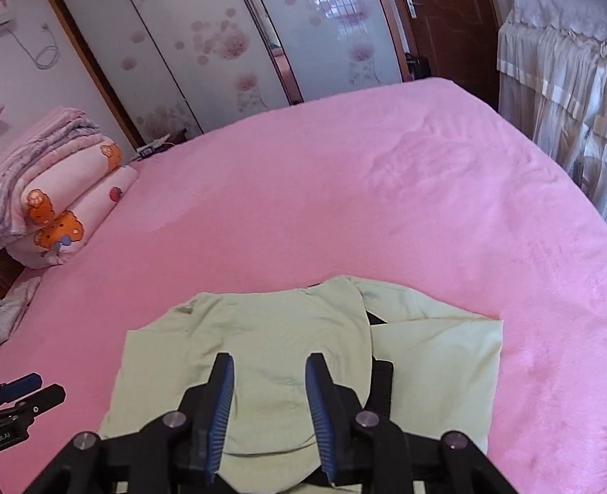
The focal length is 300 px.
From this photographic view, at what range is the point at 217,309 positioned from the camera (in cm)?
46.8

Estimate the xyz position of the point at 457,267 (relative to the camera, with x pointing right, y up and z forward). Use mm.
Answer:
(231, -25, 410)

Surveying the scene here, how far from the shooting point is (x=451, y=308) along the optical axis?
0.362 metres

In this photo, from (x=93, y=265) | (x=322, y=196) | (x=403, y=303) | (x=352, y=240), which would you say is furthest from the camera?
(x=93, y=265)

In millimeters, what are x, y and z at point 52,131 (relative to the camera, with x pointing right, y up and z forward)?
(-1026, 538, 878)

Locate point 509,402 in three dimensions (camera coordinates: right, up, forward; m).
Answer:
(0.238, -0.162, 0.247)

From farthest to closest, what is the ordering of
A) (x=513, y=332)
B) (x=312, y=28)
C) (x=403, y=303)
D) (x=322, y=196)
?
(x=312, y=28) > (x=322, y=196) > (x=403, y=303) > (x=513, y=332)

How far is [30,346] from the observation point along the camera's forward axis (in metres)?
0.586

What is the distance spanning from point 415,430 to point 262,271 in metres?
0.364

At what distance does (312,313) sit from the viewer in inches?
16.52

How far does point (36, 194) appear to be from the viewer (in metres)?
0.765

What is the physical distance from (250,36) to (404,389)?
6.685 feet

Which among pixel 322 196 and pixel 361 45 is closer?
pixel 322 196

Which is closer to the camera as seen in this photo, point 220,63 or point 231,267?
point 231,267

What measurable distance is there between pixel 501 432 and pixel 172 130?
2.523 meters

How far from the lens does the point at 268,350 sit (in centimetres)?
40.0

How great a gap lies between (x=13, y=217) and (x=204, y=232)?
802mm

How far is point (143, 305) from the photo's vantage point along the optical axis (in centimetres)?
57.0

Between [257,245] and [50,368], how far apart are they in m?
0.605

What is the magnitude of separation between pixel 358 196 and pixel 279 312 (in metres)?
0.307

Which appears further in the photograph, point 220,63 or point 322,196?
point 220,63

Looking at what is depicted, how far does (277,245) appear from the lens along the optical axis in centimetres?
57.6

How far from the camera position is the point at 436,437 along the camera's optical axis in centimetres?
25.1
